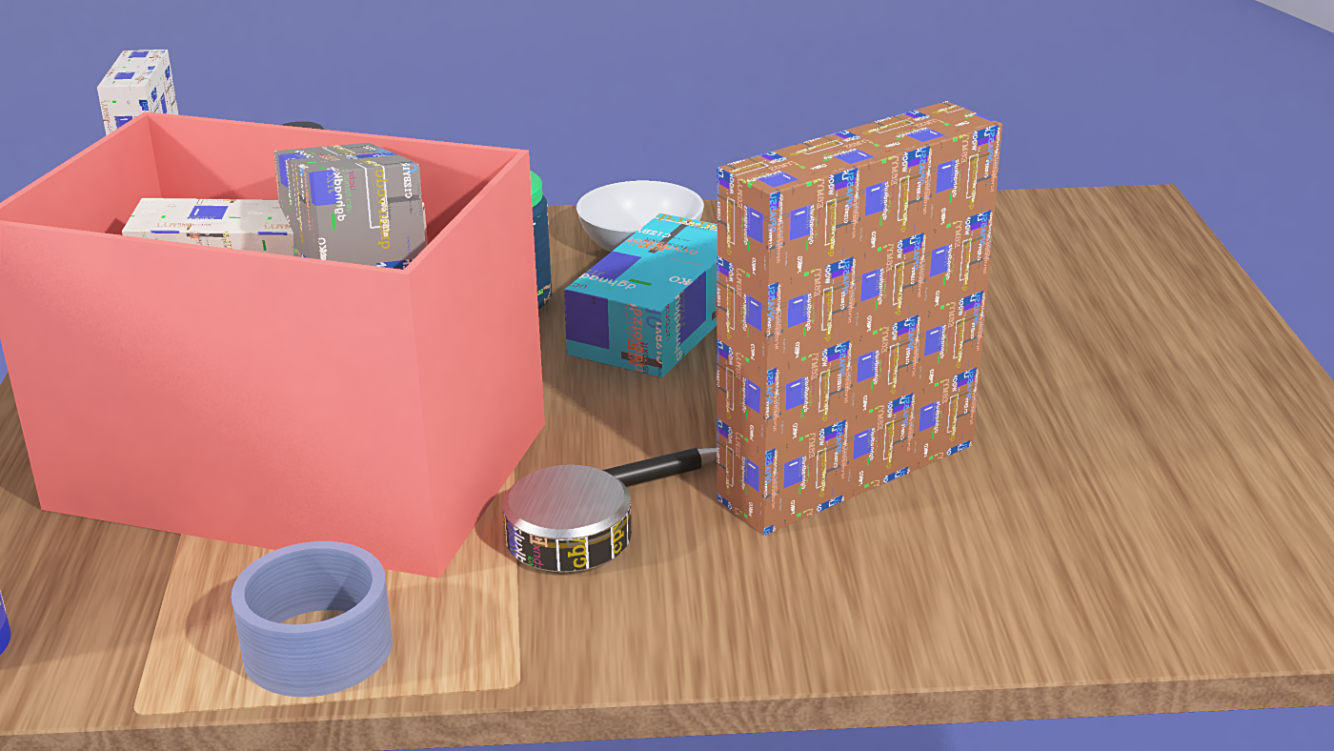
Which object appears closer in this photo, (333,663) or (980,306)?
(333,663)

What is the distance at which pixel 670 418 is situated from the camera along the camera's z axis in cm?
125.6

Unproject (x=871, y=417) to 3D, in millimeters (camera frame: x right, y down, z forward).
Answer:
(140, 29, 1137)

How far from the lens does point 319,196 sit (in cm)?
103.0

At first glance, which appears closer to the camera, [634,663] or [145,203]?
[634,663]

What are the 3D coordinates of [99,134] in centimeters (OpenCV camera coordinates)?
(-144.1, -61.1, 422.3)

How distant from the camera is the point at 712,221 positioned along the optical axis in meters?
1.57

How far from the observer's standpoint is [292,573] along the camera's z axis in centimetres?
103.6

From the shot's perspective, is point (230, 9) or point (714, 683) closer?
point (714, 683)

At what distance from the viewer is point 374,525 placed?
1.08m

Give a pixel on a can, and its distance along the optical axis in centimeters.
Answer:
(567, 518), 107.9 centimeters

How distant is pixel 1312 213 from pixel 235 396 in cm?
316.7

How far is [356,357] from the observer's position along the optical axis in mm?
1015

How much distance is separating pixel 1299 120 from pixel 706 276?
3296 mm

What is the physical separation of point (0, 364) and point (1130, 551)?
261.7 cm

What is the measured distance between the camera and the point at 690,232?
140.6 cm

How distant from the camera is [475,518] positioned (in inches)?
44.68

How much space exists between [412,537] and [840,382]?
0.30 meters
